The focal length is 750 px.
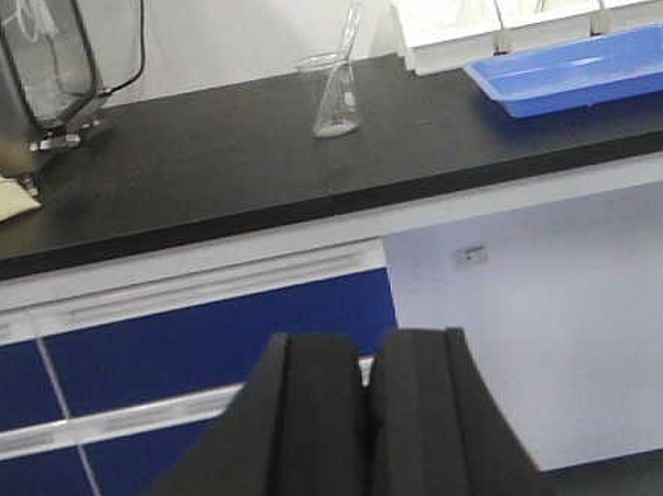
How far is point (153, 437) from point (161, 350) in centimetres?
11.4

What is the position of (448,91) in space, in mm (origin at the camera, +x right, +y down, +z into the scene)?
(173, -231, 1079)

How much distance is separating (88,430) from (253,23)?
32.98 inches

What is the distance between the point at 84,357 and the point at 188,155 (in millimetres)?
315

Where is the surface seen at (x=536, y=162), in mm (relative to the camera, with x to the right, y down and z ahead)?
(215, -89, 770)

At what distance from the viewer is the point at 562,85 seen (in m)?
1.013

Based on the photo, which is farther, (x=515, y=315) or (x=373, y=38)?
(x=373, y=38)

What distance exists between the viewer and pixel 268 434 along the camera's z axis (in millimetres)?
91

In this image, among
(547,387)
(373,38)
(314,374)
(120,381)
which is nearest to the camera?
(314,374)

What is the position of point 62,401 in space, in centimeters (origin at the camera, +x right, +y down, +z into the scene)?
(-30.3, 17.3, 88.0)

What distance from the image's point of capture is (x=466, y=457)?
86 millimetres

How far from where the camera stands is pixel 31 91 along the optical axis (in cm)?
104.9

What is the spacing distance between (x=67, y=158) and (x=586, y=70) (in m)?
0.782

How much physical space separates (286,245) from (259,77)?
2.408ft

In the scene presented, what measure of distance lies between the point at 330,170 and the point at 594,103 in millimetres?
327

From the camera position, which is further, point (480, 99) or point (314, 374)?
point (480, 99)

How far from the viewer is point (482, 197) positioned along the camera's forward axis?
2.592 ft

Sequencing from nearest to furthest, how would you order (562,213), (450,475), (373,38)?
(450,475)
(562,213)
(373,38)

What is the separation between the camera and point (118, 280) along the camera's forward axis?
81.9 cm

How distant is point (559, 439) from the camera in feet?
4.472

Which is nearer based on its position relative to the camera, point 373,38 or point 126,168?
point 126,168

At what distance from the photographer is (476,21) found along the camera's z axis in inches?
49.43

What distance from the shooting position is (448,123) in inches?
36.75
